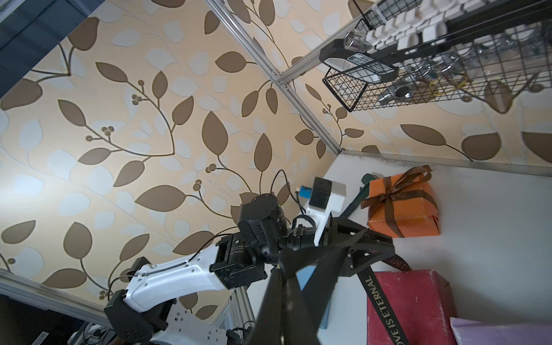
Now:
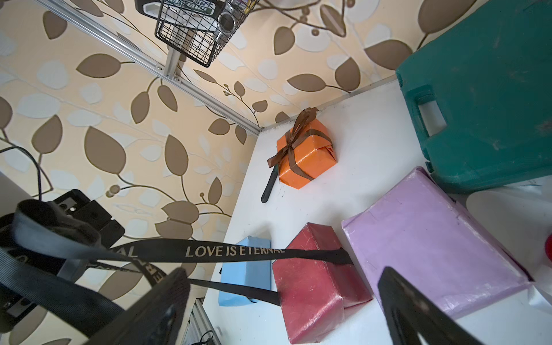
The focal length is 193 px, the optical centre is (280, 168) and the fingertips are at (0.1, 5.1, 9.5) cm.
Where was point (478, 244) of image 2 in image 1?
out of view
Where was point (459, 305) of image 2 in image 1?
out of view
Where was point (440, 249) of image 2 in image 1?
out of view
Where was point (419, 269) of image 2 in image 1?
out of view
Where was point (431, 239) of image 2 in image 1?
out of view
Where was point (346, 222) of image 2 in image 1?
[459, 322]
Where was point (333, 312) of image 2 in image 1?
out of view
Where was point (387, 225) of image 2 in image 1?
out of view
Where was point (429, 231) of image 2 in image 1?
out of view
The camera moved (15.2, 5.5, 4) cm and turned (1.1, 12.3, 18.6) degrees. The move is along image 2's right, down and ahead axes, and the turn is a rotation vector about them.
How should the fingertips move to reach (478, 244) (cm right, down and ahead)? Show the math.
Match in image 1: out of view, so can't triangulate
Depth: about 19.1 cm
Right of the camera: about 19.6 cm
Down from the camera: about 7.0 cm
From the fingertips = (right, down, depth) - fingertips = (19.6, 7.0, 19.1) - (0.1, 5.1, 9.5) = (19.5, 1.9, 9.6) cm
If I closed now, would that point be between the fingertips? no
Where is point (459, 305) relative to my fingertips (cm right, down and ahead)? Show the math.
Match in image 1: out of view, so can't triangulate
Depth: about 18.2 cm
Right of the camera: about 16.9 cm
Down from the camera: about 12.1 cm
From the fingertips = (right, down, depth) - fingertips = (16.9, 12.1, 18.2) - (0.1, 5.1, 9.5) = (16.8, 7.0, 8.7) cm
If I closed now, would that point be between the fingertips? no
